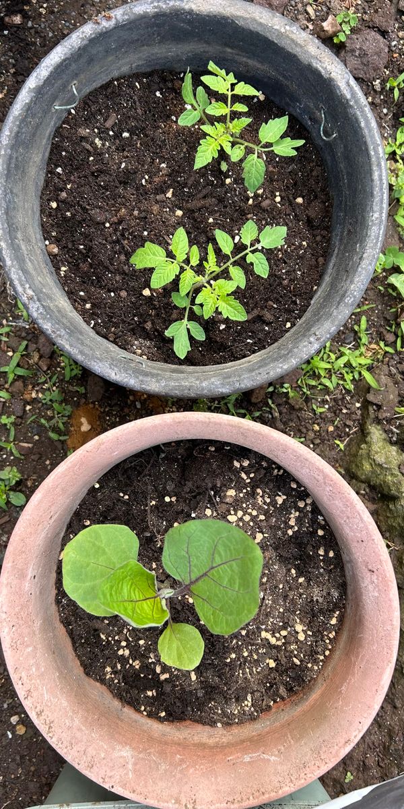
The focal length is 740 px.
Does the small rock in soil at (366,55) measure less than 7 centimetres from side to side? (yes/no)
yes
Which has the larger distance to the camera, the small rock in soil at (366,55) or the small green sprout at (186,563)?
My answer is the small rock in soil.
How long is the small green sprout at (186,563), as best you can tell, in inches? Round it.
Roughly 5 inches at its longest.
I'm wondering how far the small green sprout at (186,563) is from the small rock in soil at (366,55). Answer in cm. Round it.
Somewhere around 53 centimetres.
